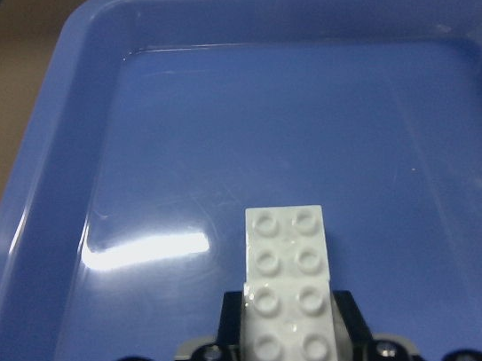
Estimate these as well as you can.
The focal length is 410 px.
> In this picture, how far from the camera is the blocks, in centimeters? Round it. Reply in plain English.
I'd say 16 centimeters.
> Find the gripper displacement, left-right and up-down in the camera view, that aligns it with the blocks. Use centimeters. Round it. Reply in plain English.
Translate 0 centimeters to the right and 2 centimeters up.
